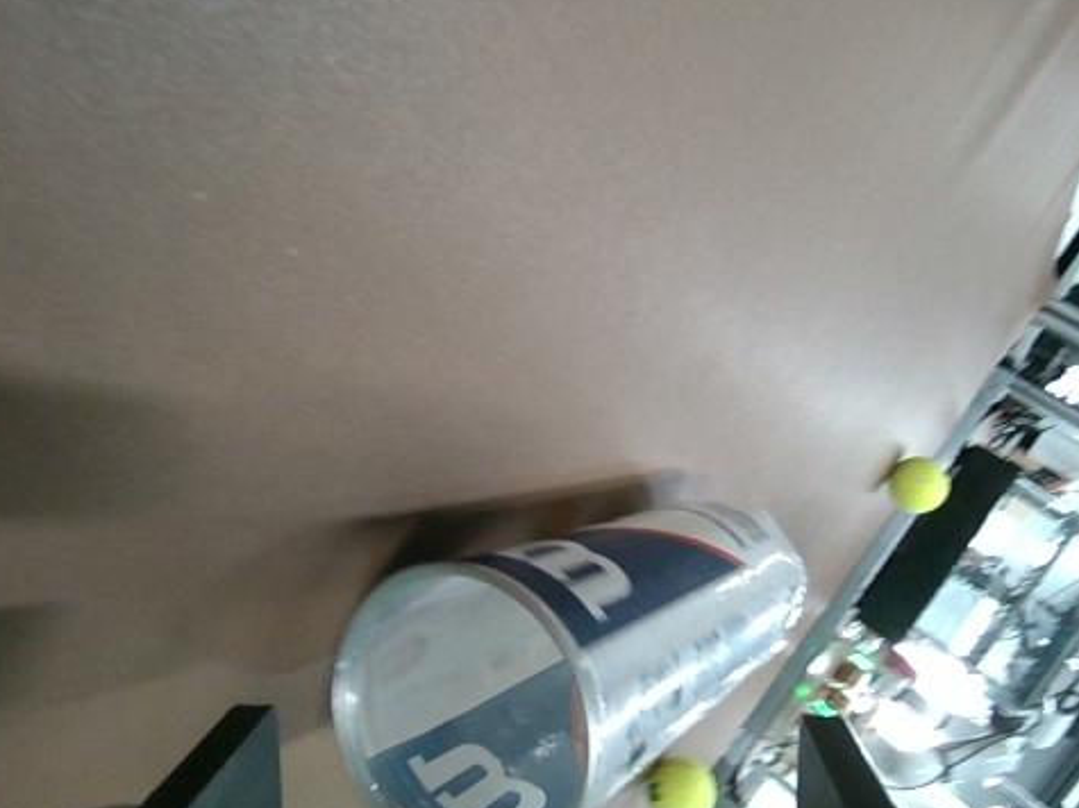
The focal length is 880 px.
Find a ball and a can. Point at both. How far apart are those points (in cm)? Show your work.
Ball: pixel (682, 788), depth ~ 83.9 cm
Can: pixel (509, 682), depth ~ 21.9 cm
Gap across the image ~ 29.9 cm
Depth gap = 83.9 - 21.9 = 62.0 cm
Distance = sqrt(gap across the image**2 + depth gap**2) = sqrt(29.9**2 + 62.0**2) = 68.8 cm
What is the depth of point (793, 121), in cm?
26.6
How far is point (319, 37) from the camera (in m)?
0.123
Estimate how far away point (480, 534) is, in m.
0.255
